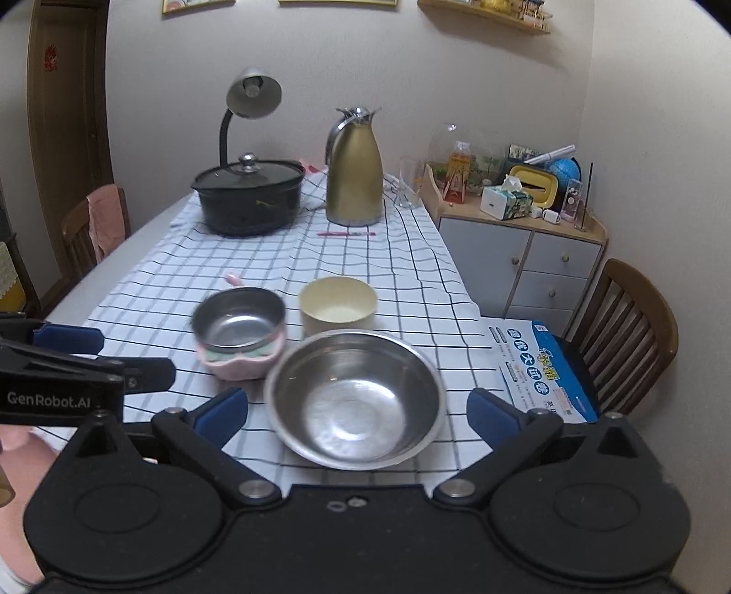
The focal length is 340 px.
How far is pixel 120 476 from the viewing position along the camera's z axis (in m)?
0.049

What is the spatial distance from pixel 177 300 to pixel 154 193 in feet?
2.994

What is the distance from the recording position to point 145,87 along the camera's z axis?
866 mm

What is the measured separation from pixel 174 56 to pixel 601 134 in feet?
4.963

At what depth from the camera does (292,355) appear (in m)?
0.373

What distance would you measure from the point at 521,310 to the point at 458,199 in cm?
42.6

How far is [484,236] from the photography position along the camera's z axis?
2.909 ft

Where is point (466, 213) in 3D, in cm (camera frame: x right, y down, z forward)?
(29.4, -26.9, 87.6)

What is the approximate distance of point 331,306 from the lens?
0.497m

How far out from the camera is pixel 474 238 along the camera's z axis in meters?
0.891

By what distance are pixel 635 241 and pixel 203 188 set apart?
3.755 ft

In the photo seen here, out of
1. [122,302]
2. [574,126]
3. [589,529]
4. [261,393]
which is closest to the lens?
[589,529]

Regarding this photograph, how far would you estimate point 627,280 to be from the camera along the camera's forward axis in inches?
29.61

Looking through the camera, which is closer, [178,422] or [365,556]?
[365,556]

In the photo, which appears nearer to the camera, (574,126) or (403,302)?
(403,302)

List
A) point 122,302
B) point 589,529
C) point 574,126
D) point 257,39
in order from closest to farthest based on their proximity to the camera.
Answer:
point 589,529 < point 122,302 < point 257,39 < point 574,126

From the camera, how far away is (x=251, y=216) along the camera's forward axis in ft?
2.234

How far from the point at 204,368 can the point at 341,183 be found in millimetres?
528

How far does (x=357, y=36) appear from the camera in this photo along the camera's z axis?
2.698 feet

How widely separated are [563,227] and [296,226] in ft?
2.632

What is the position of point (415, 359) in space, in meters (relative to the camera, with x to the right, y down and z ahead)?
(0.065, 0.055, 0.386)

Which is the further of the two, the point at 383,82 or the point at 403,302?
the point at 383,82

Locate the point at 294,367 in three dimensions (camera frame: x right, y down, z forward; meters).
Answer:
(-0.073, 0.063, 0.376)
